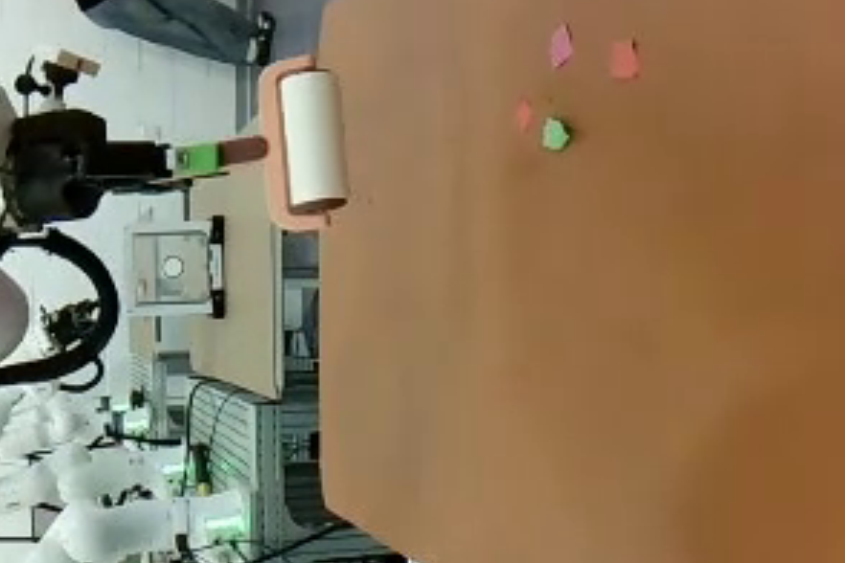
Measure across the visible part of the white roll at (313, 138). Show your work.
Real span ≈ 11.0 cm
Opposite edges: (308, 73), (320, 211)
Apparent span = sqrt((320 - 308)^2 + (211 - 73)^2) = 139 px
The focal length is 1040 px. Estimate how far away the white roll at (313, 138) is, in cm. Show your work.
Distance from the camera = focal length * real span / apparent span = 1040 * 11.0 / 139 = 82.3 cm
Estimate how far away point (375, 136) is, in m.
1.062
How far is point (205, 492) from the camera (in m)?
2.627
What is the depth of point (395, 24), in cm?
100.3
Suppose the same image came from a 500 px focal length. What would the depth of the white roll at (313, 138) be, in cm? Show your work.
Distance from the camera = focal length * real span / apparent span = 500 * 11.0 / 139 = 39.6 cm
